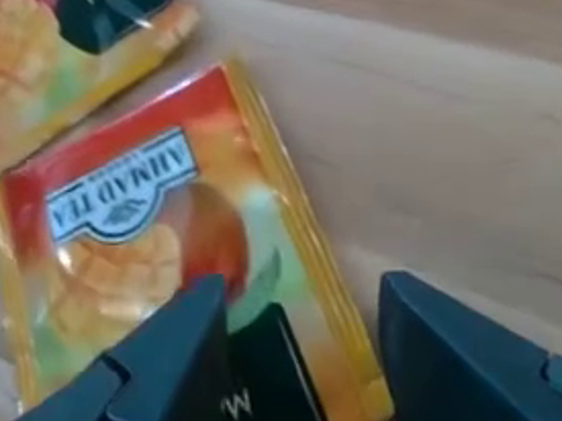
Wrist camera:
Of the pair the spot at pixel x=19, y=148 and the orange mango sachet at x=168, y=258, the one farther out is the spot at pixel x=19, y=148.
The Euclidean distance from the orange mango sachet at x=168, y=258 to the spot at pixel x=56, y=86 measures 2.0 in.
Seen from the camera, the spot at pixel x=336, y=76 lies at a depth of 5.0 in.
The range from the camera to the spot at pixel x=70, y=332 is 4.9 in.
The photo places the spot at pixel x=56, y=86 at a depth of 5.6 in.
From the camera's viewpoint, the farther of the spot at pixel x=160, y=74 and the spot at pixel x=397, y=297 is the spot at pixel x=160, y=74.
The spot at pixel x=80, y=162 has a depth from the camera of 5.2 in.
